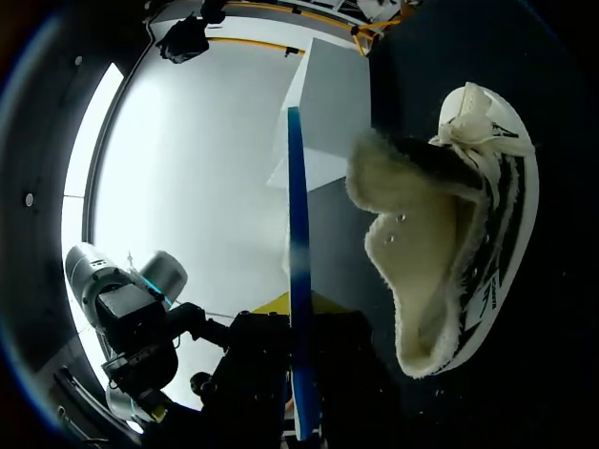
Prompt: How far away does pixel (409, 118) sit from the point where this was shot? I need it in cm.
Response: The depth is 22.9 centimeters.

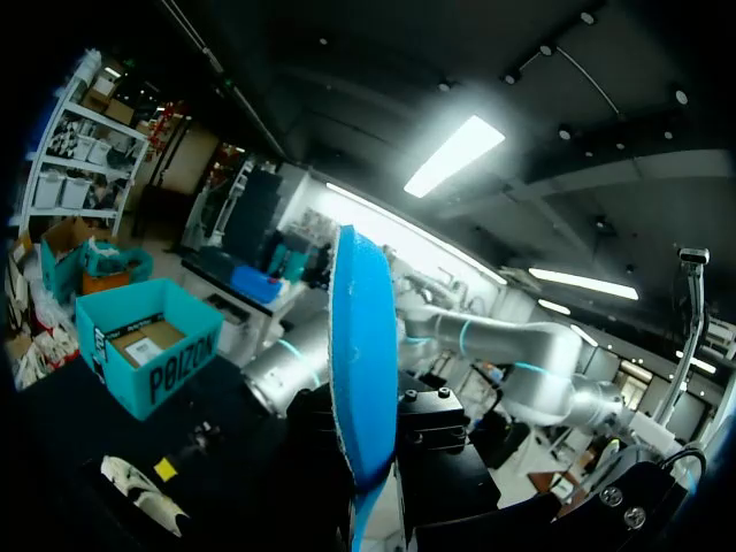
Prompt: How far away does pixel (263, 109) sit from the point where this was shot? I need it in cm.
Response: The depth is 286.2 centimeters.

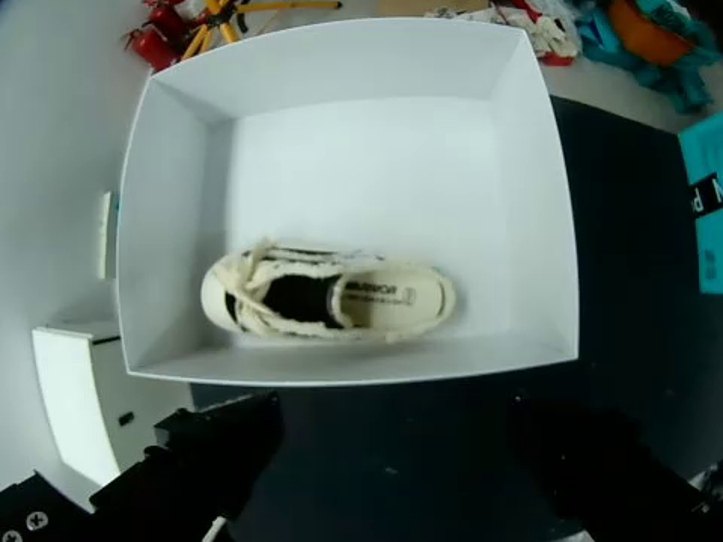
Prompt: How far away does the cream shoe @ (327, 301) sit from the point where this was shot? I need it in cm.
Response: The depth is 27.5 centimeters.

